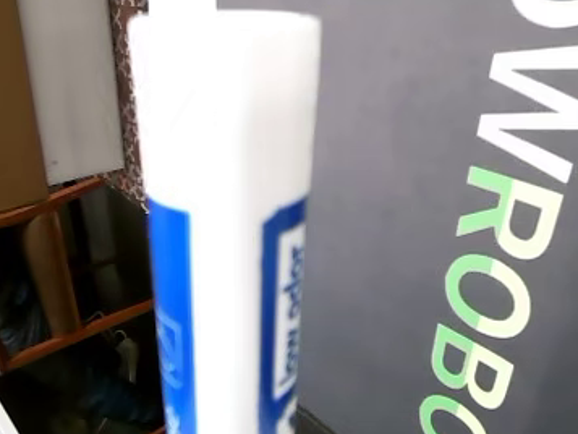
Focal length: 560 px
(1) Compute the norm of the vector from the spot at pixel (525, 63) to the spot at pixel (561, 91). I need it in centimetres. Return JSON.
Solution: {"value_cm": 1.6}
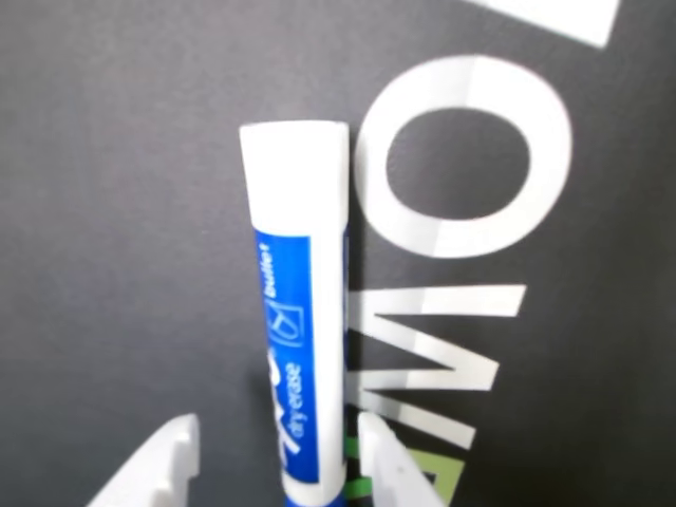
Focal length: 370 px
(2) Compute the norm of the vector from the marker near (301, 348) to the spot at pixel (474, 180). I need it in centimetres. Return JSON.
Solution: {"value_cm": 4.7}
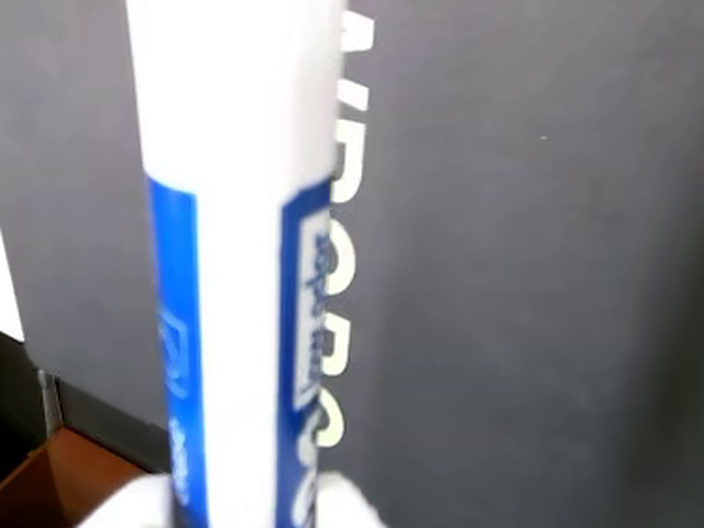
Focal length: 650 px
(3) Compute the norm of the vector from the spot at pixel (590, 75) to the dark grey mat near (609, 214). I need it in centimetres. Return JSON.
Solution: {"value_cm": 4.1}
